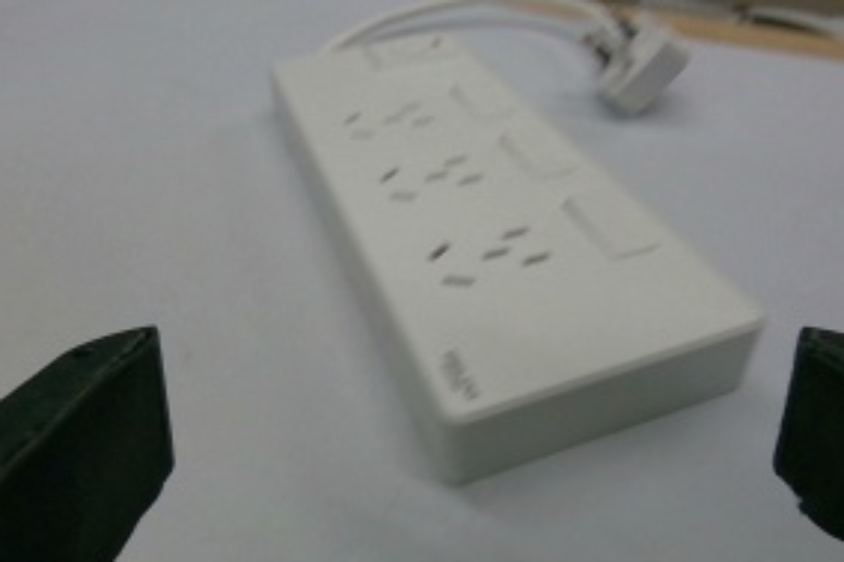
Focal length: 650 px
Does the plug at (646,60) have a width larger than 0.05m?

no

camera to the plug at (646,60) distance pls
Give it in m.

0.267

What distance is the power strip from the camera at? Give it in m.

0.156

